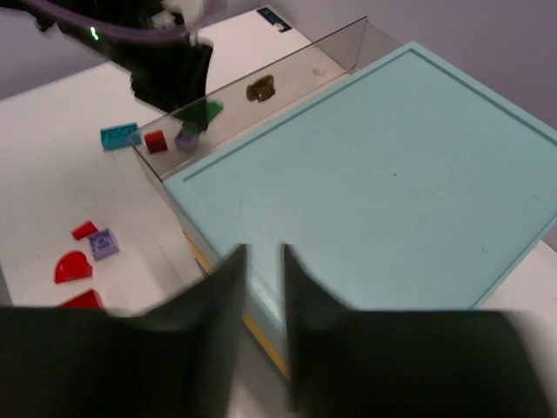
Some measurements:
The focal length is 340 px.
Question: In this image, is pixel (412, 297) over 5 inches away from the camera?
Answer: Yes.

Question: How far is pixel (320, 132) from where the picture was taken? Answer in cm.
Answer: Close to 31.6 centimetres.

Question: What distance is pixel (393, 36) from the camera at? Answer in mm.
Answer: It's about 584 millimetres away.

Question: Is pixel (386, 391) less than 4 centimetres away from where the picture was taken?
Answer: Yes.

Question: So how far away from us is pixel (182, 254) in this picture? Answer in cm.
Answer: Its depth is about 50.1 centimetres.

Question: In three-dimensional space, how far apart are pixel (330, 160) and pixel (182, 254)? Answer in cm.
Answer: Roughly 29.4 centimetres in a straight line.

